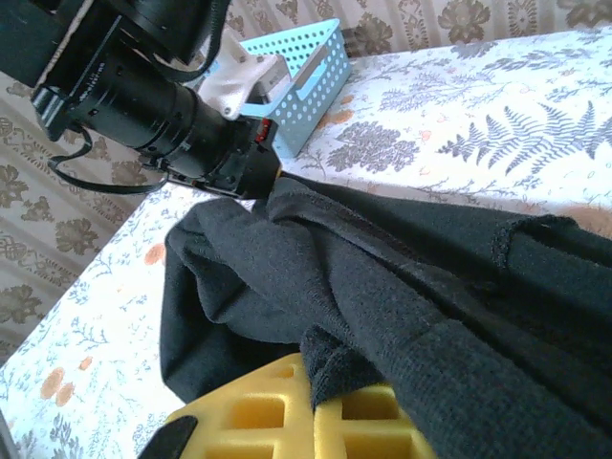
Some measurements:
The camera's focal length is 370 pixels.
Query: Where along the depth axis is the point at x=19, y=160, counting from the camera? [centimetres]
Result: 57.9 cm.
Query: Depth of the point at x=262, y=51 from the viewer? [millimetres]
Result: 642 mm.
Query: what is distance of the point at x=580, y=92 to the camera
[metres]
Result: 0.364 m.
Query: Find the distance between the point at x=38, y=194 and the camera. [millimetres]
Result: 606 mm.
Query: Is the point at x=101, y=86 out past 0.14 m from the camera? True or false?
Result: True.
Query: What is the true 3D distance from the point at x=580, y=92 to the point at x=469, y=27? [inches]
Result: 7.9 in.
